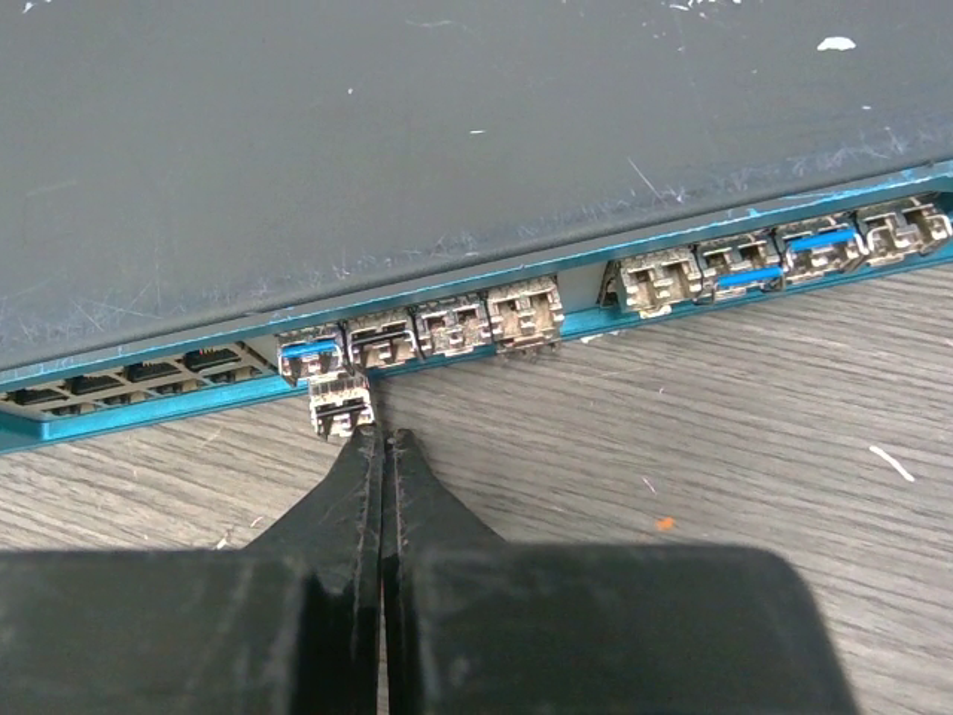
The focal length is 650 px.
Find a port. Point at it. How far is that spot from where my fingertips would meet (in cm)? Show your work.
Where the fingertips would meet: at (384, 443), depth: about 14.9 cm
Port: at (454, 331), depth: about 12.6 cm
Ahead = object depth - fingertip depth = 12.6 - 14.9 = -2.3 cm
Right of the fingertips: about 1.4 cm
Down from the fingertips: about -2.5 cm
Straight-line distance = sqrt(ahead^2 + right^2 + down^2) = sqrt((-2.3)^2 + 1.4^2 + (-2.5)^2) = 3.7 cm
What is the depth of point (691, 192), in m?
0.111
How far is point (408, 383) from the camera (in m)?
0.156
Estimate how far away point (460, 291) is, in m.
0.118
